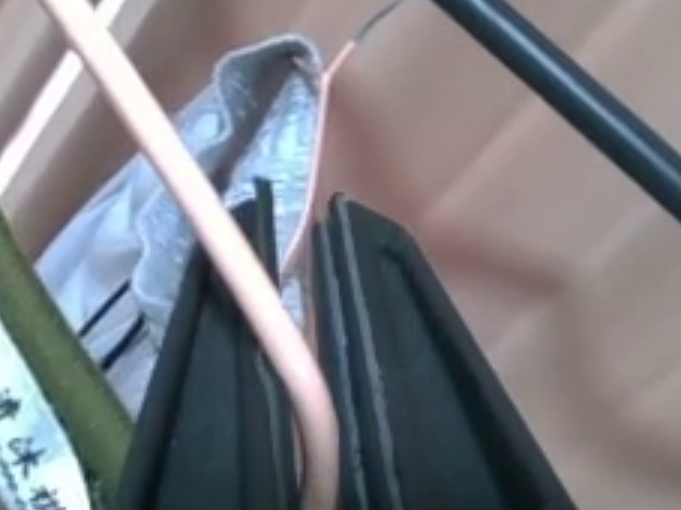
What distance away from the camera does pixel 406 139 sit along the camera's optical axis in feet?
2.214

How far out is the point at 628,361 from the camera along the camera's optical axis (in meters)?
0.678

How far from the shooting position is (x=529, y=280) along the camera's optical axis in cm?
68.5

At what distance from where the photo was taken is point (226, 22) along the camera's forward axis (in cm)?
70.8

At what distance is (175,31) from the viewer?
0.726m

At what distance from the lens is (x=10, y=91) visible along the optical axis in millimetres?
832

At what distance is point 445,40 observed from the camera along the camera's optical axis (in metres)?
0.645

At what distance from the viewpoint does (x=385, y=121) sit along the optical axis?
67.6 cm

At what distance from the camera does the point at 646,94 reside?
61.7 centimetres

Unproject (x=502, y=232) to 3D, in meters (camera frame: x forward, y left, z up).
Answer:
(0.679, -0.107, 0.015)
